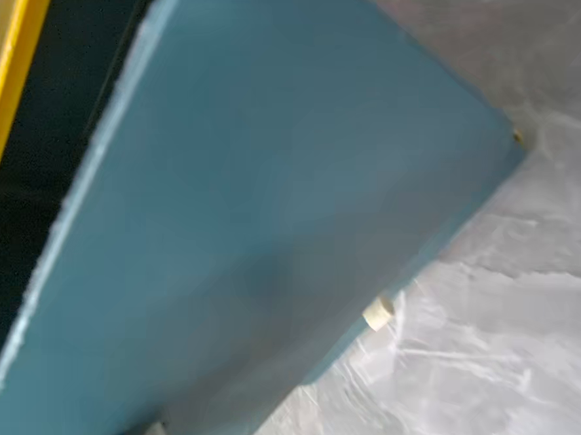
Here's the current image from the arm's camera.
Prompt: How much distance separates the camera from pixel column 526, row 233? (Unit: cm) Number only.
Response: 23.3

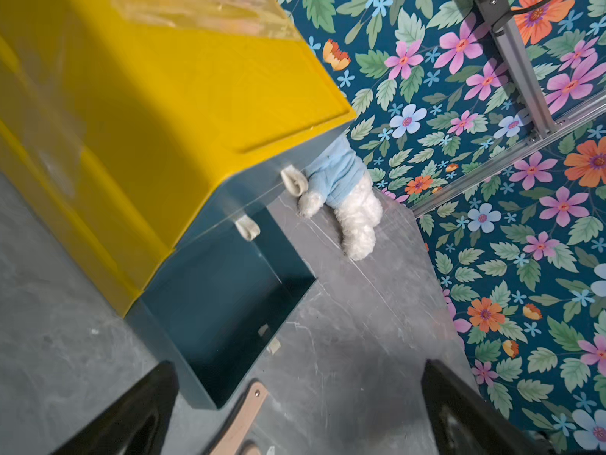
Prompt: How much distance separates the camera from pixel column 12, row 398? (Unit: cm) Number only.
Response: 18.4

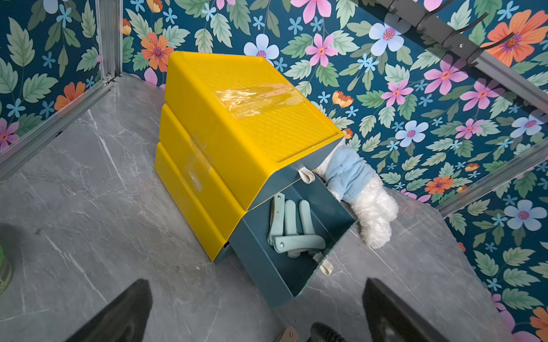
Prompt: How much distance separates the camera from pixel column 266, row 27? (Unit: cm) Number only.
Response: 50.5

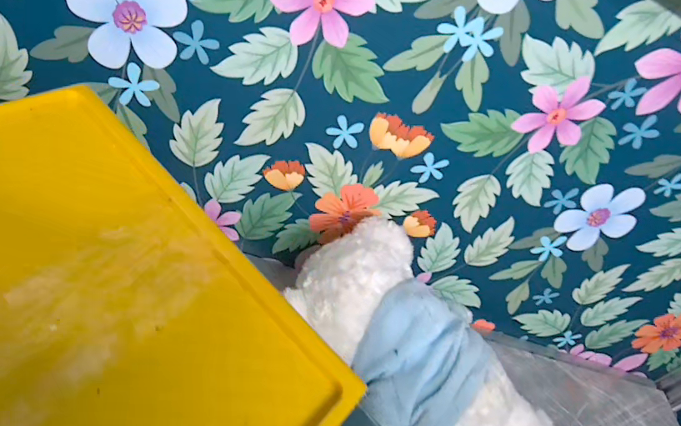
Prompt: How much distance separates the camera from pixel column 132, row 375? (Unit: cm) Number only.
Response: 19.6

